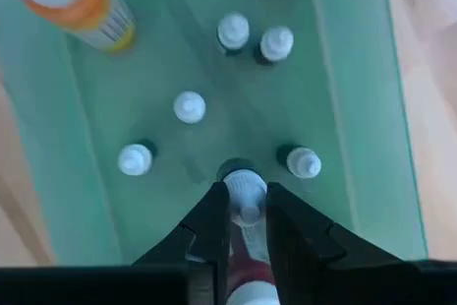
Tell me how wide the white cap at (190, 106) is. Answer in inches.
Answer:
approximately 0.7 inches
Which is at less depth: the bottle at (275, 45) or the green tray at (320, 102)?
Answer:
the bottle
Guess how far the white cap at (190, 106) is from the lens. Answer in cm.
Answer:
approximately 17.7 centimetres
